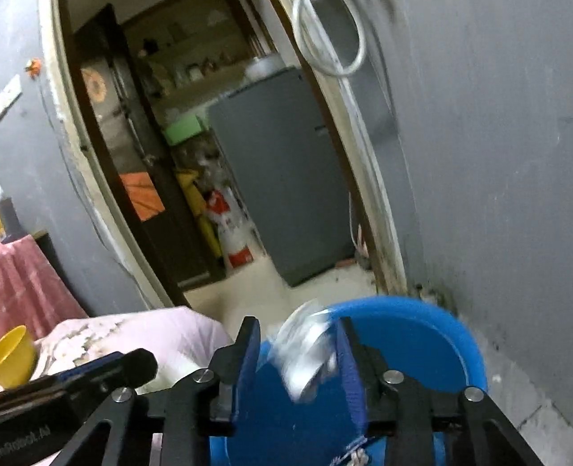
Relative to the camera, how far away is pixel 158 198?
4.607 ft

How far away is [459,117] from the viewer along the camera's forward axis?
0.420 metres

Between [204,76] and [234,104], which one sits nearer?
[234,104]

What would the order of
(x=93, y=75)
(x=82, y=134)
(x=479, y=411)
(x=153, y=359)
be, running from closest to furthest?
1. (x=479, y=411)
2. (x=153, y=359)
3. (x=82, y=134)
4. (x=93, y=75)

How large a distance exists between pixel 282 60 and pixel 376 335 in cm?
120.6

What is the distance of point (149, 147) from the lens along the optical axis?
135.3 centimetres

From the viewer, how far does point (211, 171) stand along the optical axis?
1.586 m

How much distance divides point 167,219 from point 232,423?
5.092ft

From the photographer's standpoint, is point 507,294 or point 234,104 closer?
point 507,294

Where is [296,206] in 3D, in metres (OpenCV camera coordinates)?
(0.042, -0.107, 1.104)

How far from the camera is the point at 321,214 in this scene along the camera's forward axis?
3.709 ft

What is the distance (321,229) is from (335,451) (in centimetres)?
89.5

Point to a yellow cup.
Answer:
(10, 358)

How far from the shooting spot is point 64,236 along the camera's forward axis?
0.626 meters

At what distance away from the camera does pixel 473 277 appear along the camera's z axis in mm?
571

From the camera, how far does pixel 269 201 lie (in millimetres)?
1079

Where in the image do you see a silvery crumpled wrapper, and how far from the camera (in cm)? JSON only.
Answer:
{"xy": [307, 358], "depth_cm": 10.6}

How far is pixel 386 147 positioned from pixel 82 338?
794 mm

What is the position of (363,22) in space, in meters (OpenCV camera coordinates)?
(0.182, -0.523, 0.508)
